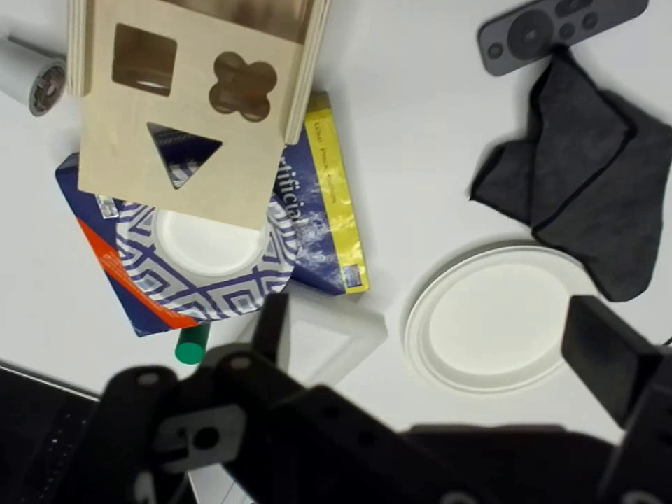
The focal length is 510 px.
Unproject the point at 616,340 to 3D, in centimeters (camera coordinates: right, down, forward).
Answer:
(7.1, 2.3, 13.2)

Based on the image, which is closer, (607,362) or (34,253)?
(607,362)

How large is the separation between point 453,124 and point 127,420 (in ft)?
1.429

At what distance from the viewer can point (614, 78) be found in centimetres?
46.3

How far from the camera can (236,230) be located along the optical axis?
0.467 metres

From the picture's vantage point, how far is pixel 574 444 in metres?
0.093

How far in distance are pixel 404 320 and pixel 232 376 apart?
1.632 ft

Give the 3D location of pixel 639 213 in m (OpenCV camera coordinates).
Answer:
(0.298, -0.038, 0.511)

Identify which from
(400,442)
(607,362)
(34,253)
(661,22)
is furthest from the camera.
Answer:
(34,253)

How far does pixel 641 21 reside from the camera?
440 mm

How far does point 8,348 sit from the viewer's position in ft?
1.888

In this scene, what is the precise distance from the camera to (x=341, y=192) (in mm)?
455

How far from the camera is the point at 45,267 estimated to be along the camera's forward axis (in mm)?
525

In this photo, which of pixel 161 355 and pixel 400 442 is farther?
pixel 161 355

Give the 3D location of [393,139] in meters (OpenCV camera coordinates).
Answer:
(0.053, -0.105, 0.479)

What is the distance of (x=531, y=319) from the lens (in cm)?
60.2

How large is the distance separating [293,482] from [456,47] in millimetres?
421

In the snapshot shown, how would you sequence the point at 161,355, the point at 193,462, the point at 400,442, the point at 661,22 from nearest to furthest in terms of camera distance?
the point at 400,442, the point at 193,462, the point at 661,22, the point at 161,355

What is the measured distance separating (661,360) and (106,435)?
0.391 feet

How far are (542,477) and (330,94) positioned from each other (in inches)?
16.14

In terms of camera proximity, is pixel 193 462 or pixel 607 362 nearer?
pixel 193 462

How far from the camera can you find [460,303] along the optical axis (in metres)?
0.581

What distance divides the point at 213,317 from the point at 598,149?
373 millimetres
